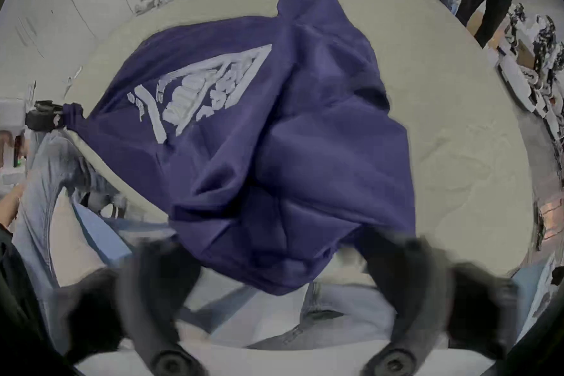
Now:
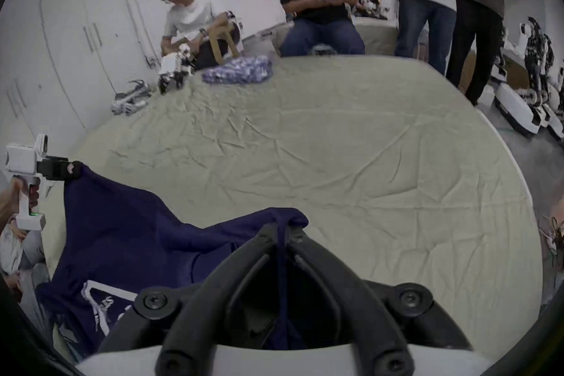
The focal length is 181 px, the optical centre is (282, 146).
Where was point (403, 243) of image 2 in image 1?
[397, 39]
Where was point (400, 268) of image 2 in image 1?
[396, 46]
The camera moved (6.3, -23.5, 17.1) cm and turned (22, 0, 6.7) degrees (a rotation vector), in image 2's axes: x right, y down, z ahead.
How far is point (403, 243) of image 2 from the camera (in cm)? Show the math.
Same point in image 1: (397, 39)
Lens distortion: too large to triangulate
Depth ≈ 16.4 cm
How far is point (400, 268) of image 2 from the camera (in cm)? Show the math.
Same point in image 1: (396, 46)
Lens distortion: too large to triangulate
Depth ≈ 14.5 cm
